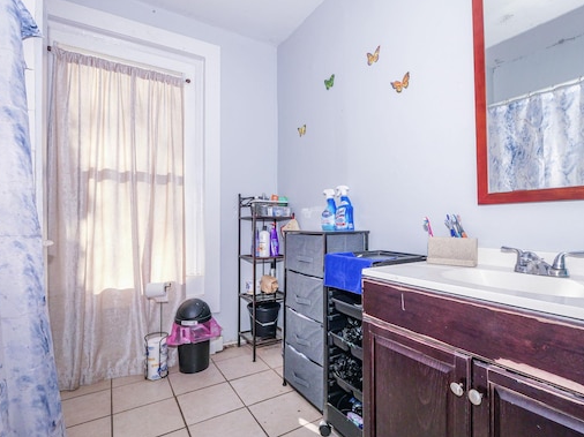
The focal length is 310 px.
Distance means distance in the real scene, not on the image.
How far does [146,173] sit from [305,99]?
52.4 inches

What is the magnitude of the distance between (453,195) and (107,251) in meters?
2.22

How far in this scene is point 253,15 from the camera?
2.47 metres

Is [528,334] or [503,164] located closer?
[528,334]

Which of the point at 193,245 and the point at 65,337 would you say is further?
the point at 193,245

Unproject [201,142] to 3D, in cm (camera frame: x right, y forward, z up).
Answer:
(-72, 260, 62)

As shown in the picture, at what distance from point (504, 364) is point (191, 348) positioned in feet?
6.73

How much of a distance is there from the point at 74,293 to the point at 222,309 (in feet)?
3.36

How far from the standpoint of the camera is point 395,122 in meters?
1.65

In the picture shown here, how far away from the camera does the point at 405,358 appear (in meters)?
0.99

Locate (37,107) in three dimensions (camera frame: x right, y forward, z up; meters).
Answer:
(-1.16, 1.52, 0.51)

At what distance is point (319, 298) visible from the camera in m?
1.67

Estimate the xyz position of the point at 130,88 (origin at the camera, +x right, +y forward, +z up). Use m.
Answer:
(-1.15, 2.36, 0.94)

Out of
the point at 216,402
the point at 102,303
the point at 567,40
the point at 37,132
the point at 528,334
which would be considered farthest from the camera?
the point at 102,303

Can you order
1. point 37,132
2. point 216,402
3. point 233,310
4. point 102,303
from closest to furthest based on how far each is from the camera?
point 37,132 → point 216,402 → point 102,303 → point 233,310

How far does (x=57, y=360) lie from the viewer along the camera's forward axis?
2117 mm

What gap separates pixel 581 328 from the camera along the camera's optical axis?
1.89ft

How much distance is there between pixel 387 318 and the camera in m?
1.06

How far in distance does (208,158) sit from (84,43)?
1088 millimetres

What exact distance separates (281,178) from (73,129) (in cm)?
152

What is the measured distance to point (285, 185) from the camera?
2754 mm

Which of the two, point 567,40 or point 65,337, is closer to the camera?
point 567,40

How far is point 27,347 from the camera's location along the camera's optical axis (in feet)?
4.07
